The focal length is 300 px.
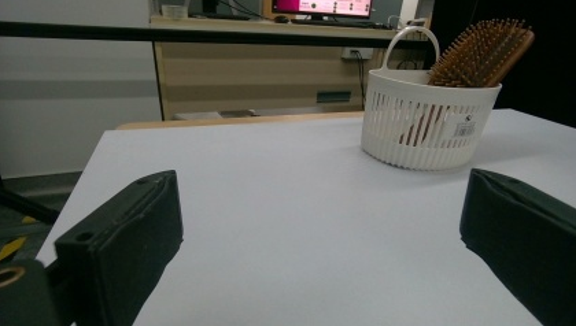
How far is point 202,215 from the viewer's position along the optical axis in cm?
25.5

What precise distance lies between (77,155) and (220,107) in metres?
0.669

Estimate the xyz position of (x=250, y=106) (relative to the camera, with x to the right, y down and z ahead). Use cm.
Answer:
(-19.7, -29.7, 155.4)

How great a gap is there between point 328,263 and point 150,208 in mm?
165

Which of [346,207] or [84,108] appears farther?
[84,108]

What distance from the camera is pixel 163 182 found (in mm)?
83

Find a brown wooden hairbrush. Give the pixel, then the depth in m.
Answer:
(482,54), 0.367 m

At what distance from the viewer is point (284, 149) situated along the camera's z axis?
1.280 feet

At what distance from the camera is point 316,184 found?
1.030 feet

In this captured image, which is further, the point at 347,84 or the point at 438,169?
the point at 347,84

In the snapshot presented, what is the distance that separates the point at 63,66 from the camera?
3.807 feet

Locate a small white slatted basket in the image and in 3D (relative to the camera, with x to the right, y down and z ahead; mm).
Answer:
[425, 122], at (151, -44, 325)

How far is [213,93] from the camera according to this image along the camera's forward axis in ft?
4.764

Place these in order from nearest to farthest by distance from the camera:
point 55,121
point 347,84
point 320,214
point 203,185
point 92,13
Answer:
1. point 320,214
2. point 203,185
3. point 92,13
4. point 55,121
5. point 347,84

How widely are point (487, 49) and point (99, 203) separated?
462mm

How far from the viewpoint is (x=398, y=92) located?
0.327 meters

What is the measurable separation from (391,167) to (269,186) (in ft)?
0.511

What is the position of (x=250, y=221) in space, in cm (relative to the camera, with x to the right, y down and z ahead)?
(-3.2, 4.9, 25.2)

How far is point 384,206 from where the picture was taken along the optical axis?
28.4cm
